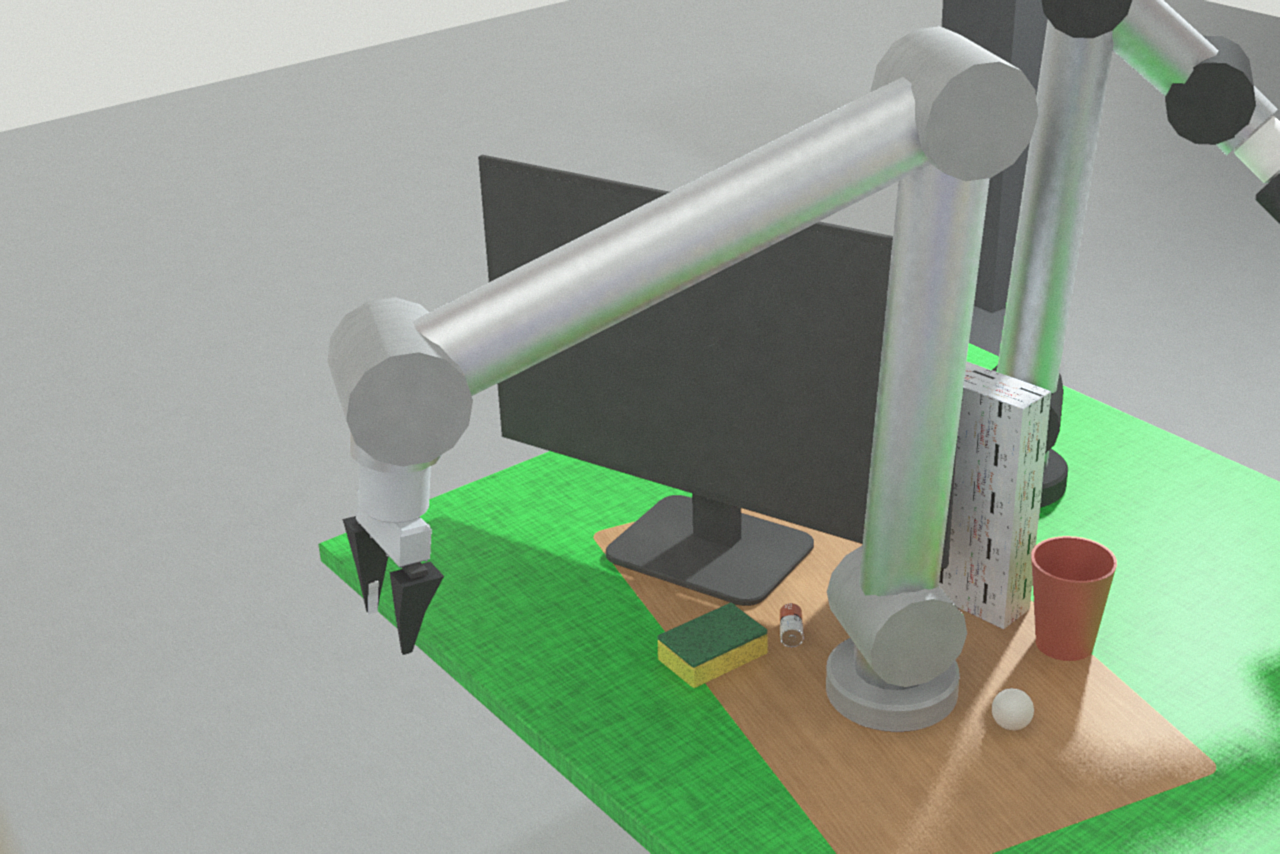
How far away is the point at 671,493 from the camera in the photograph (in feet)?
7.215

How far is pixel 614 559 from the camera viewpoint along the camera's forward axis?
205.2 cm

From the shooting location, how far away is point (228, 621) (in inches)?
122.29

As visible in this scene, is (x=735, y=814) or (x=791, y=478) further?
(x=791, y=478)

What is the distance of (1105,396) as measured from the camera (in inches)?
147.57

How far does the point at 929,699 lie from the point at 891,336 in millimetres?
406

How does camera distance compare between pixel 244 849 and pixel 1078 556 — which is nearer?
pixel 1078 556

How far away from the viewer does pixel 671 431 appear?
6.626 feet

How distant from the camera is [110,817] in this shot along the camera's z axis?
2651 mm

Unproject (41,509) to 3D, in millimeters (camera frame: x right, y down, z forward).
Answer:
(-1235, 170, 3477)

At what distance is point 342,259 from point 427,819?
2269mm

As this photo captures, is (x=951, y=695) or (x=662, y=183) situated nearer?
(x=951, y=695)

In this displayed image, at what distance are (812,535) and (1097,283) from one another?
2420 mm

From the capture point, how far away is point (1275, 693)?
5.904ft

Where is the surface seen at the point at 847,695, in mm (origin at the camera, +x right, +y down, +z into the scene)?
(218, 282, 1769)

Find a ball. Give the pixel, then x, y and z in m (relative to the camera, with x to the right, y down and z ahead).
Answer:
(1012, 709), at (0.384, 0.291, 1.736)

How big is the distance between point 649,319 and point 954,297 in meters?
0.491

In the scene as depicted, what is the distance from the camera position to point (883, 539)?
66.60 inches

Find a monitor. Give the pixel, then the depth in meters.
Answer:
(709, 387), 1.958 meters
